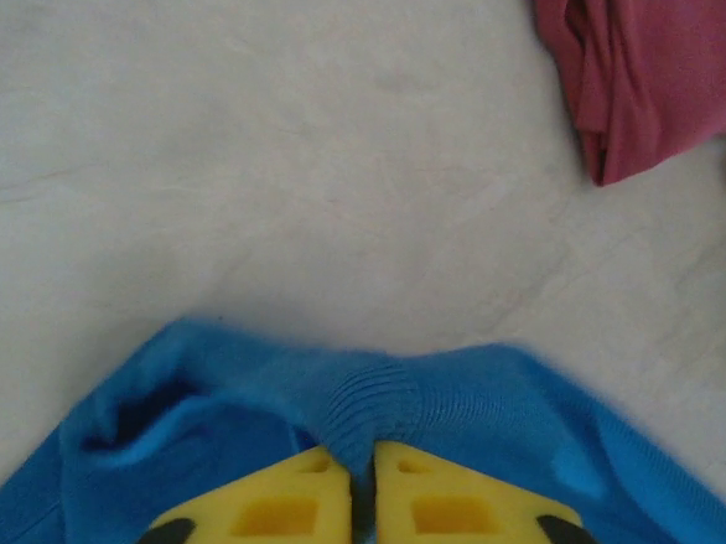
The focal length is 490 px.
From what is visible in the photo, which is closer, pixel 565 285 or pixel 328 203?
pixel 328 203

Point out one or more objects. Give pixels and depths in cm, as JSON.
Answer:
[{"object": "blue hem", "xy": [367, 405], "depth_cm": 9.1}]

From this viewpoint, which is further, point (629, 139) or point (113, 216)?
point (629, 139)

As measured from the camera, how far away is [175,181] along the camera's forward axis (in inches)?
8.86

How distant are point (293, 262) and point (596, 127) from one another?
206 millimetres

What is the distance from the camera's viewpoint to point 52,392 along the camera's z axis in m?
0.205

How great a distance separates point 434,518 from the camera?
71 millimetres

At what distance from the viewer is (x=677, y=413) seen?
1.232 ft

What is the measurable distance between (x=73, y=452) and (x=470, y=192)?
243 mm

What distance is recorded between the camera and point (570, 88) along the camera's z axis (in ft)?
1.017

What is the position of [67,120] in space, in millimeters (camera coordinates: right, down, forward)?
(-127, -65, 207)

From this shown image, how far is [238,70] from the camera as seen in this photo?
23.7cm

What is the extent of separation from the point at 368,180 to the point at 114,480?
18.8cm

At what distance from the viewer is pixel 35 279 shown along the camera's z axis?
0.202 m

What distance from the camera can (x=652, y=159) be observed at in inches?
12.29

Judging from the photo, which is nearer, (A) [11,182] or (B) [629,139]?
(A) [11,182]

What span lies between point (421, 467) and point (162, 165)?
0.194 m

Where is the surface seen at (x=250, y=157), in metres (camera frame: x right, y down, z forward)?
(-0.055, -0.056, 0.240)
